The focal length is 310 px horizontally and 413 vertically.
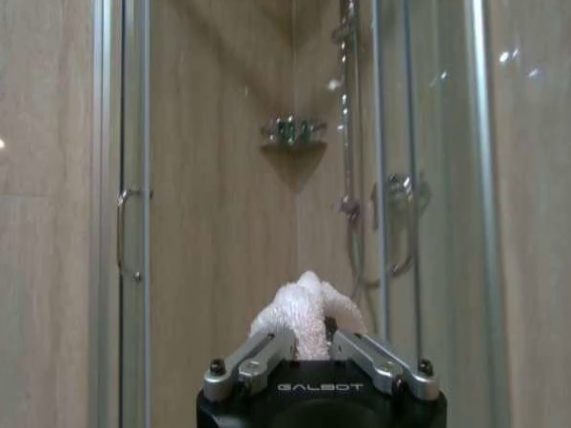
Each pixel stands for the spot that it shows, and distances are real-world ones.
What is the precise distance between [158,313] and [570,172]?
1.24 meters

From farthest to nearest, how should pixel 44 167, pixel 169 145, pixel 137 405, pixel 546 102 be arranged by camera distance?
pixel 169 145 > pixel 44 167 > pixel 546 102 > pixel 137 405

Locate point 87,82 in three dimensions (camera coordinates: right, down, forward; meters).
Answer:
(-0.653, -0.325, 1.039)

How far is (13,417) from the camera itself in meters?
0.87

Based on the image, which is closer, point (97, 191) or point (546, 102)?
point (546, 102)

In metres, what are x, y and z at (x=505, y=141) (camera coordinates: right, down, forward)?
(0.589, -0.146, 0.808)

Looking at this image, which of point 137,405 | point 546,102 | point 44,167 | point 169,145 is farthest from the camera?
point 169,145

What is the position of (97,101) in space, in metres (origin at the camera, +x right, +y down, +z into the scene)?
(-0.618, -0.278, 1.037)

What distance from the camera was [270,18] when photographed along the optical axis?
4.901 feet

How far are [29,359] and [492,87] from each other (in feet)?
4.53

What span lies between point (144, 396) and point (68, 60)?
85.2 centimetres

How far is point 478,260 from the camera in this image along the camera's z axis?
829 millimetres

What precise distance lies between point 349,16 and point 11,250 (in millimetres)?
1296

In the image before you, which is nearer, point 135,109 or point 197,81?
point 135,109

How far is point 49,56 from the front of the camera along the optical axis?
98.7cm

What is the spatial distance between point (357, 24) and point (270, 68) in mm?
431

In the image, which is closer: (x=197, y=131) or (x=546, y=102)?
(x=546, y=102)

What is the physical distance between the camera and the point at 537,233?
0.77 m

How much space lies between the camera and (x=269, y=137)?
1.43m

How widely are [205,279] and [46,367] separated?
51.6 cm

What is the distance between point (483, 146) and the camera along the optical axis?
78.8 cm

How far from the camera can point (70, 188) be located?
98.8 centimetres

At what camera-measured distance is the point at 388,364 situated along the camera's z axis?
13.6cm
